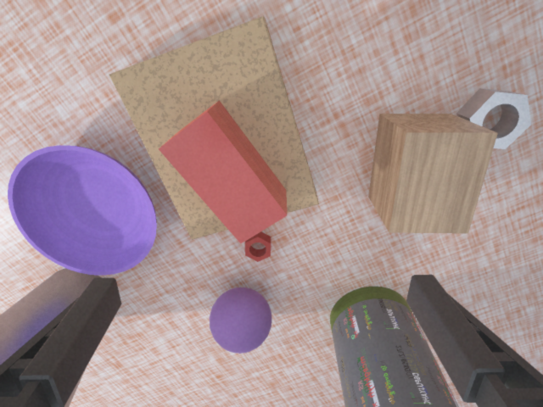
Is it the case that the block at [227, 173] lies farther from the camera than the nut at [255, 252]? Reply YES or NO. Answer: NO
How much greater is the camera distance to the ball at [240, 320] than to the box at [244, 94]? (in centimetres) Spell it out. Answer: five centimetres
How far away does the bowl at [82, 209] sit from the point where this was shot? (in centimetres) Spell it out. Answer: twenty-four centimetres
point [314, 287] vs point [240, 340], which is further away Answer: point [314, 287]
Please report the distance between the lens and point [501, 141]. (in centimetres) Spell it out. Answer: twenty centimetres
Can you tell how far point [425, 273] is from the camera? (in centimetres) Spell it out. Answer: twenty-seven centimetres
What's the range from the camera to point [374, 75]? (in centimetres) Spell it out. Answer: twenty centimetres
